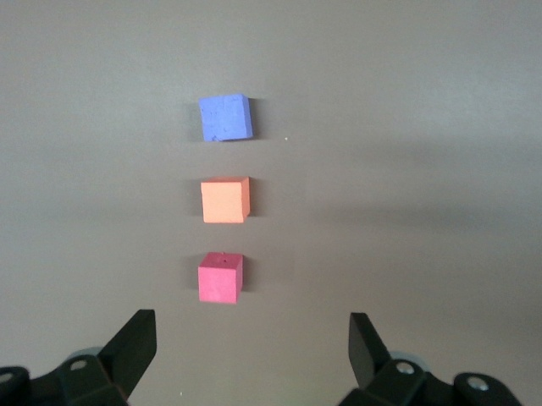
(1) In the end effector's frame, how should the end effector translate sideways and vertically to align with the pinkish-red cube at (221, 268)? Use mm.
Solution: 71 to the left, 63 down
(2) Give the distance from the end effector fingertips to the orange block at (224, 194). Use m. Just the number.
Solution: 0.319
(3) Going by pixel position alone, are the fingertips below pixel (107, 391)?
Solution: no
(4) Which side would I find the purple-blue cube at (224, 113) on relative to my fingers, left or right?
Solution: left
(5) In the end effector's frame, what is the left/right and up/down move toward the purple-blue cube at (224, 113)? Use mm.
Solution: 57 to the left, 164 up
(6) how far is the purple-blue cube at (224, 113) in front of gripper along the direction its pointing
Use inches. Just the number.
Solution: 11.8
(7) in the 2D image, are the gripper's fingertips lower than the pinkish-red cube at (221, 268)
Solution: yes
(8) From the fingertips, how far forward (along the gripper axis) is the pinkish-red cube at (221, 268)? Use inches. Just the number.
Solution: 13.3
